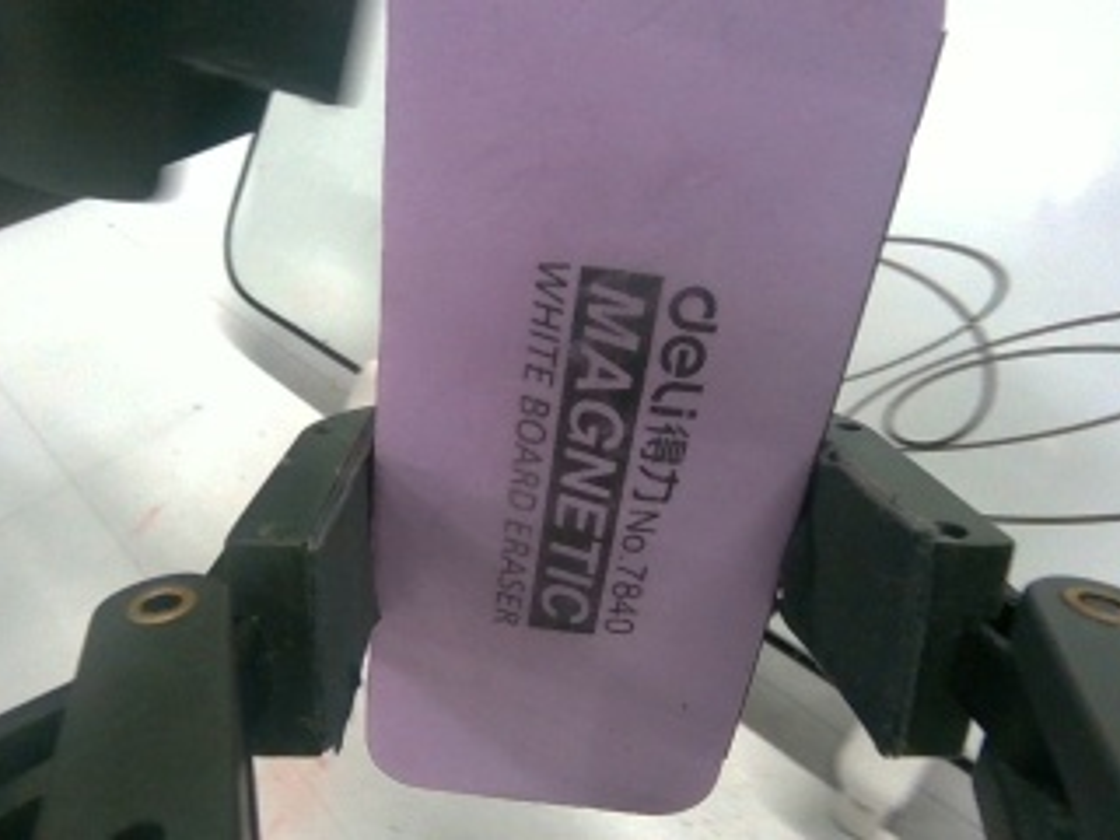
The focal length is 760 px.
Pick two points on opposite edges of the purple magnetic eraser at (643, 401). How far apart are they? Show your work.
True span ≈ 5.0 cm
Edges: (378, 393), (829, 407)
Span in pixels = √((829 - 378)² + (407 - 393)²) = 451 px
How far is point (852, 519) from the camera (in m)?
0.08
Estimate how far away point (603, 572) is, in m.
0.09
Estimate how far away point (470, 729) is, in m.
0.10
